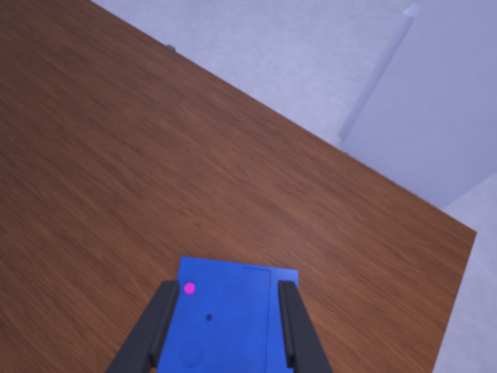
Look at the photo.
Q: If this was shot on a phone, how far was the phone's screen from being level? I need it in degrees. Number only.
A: 32
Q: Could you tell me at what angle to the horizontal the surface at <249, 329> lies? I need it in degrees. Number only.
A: 0
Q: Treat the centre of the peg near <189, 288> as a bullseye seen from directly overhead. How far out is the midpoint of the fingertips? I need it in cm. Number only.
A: 7.9
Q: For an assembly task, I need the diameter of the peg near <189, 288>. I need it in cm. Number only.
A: 1.4
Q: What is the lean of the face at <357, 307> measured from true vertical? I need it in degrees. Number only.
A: 90
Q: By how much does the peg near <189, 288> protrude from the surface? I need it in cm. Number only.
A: 1.2
